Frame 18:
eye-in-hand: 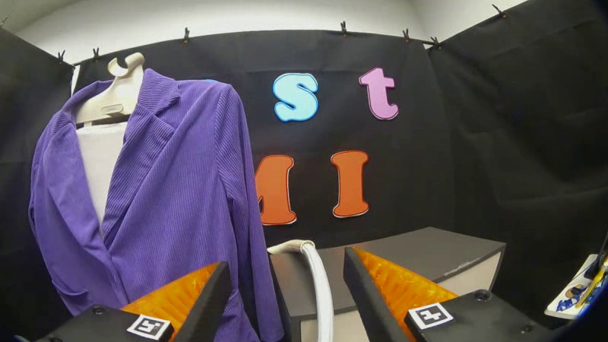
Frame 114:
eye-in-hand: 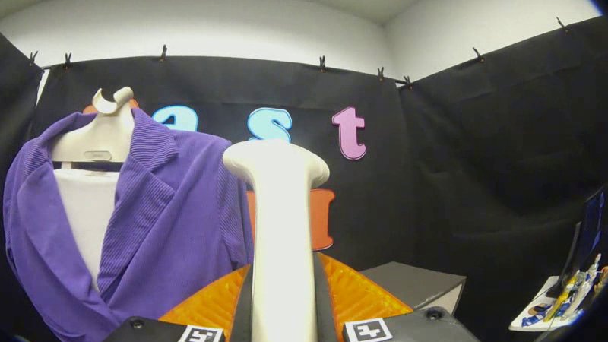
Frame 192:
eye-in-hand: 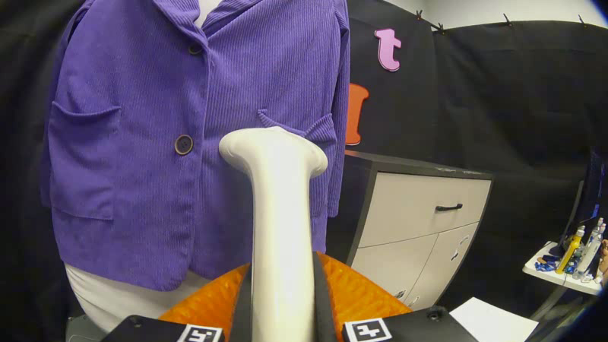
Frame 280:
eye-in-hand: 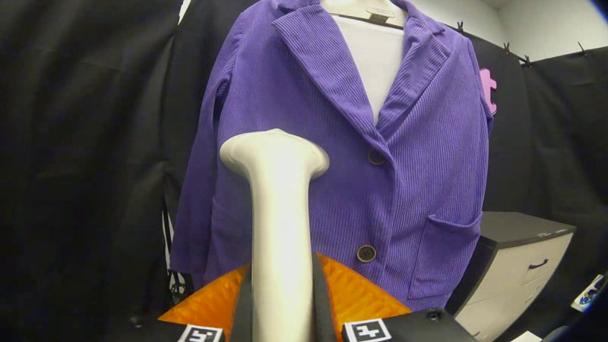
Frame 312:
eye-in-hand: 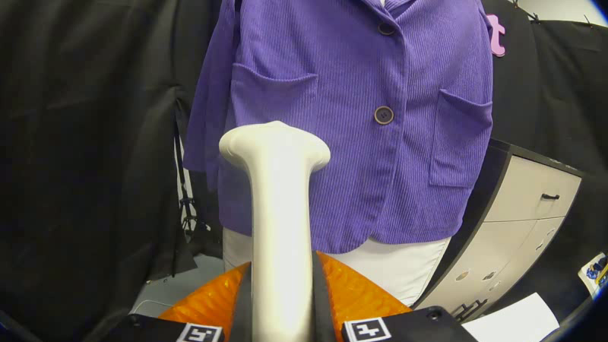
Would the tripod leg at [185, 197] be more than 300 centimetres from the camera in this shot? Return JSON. {"estimate": false}
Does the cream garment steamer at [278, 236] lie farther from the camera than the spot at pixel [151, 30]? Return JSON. {"estimate": false}
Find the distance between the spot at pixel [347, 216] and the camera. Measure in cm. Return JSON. {"estimate_cm": 30.2}
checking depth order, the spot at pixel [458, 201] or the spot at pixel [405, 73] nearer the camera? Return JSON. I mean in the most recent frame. {"estimate": "spot at pixel [405, 73]"}
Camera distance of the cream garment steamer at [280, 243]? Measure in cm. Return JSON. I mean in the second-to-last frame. {"estimate_cm": 12.3}
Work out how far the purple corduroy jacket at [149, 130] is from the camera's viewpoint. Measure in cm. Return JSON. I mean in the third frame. {"estimate_cm": 22.5}
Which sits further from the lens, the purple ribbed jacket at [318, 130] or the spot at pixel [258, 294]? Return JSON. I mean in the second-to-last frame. {"estimate": "purple ribbed jacket at [318, 130]"}
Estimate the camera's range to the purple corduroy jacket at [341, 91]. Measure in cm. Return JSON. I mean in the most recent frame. {"estimate_cm": 27.7}
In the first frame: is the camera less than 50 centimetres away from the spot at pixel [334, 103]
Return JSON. {"estimate": false}
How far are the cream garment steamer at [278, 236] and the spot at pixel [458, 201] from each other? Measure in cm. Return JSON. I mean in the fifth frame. {"estimate_cm": 31.0}
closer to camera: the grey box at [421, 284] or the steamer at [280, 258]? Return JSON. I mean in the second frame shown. {"estimate": "steamer"}
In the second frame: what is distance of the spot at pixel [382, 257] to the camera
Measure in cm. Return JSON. {"estimate_cm": 111.1}
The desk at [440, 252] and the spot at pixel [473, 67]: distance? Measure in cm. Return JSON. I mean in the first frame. {"estimate_cm": 106.8}
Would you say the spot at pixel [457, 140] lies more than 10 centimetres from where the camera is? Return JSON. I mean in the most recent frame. {"estimate": true}
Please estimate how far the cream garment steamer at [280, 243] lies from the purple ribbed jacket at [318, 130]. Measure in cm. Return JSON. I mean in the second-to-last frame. {"estimate_cm": 18.5}
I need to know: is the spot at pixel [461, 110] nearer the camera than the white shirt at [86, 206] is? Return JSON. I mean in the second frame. {"estimate": false}
